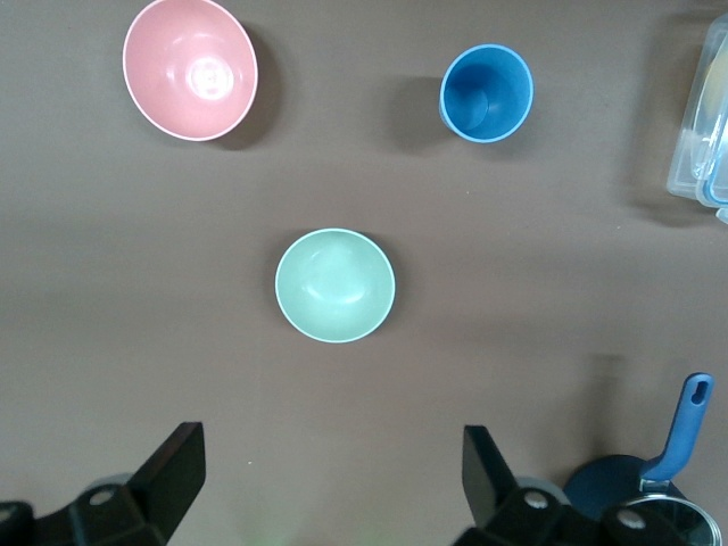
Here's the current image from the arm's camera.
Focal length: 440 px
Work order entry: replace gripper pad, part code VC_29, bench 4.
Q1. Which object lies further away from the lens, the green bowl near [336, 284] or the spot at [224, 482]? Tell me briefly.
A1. The spot at [224, 482] lies farther out.

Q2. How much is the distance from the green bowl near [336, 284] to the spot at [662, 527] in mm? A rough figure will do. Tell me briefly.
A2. It's about 462 mm.

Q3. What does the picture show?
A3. A gripper's two black fingers reach in over a grey surface with a pink bowl, a green bowl, a blue cup, a clear plastic container and a blue-handled pan-like item.

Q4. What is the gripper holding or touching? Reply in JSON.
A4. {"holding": null, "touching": null}

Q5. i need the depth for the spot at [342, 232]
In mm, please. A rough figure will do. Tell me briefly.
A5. It's about 506 mm away.

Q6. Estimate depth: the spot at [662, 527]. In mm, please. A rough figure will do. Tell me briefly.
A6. About 94 mm.

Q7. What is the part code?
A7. VC_29

